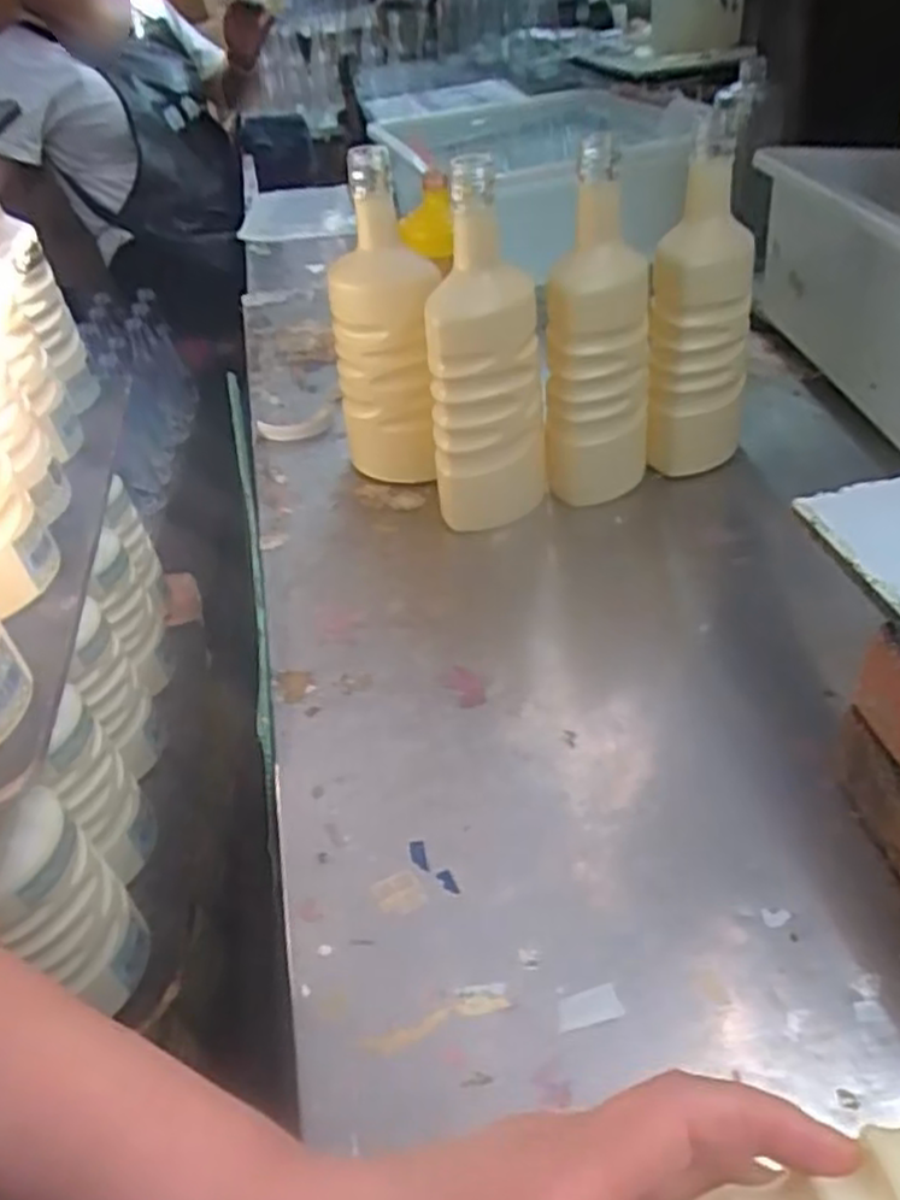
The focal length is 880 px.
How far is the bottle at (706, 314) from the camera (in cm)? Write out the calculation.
Edge pixels: (713, 106), (690, 475)
Actual size ≈ 28.6 cm
Size in the image = sqrt((713 - 690)^2 + (475 - 106)^2) = 370 px
Depth = focal length * actual size / size in the image = 880 * 28.6 / 370 = 68.0 cm
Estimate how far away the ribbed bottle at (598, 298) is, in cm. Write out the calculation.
Edge pixels: (598, 134), (598, 504)
Actual size ≈ 28.3 cm
Size in the image = 504 - 134 = 370 px
Depth = focal length * actual size / size in the image = 880 * 28.3 / 370 = 67.3 cm
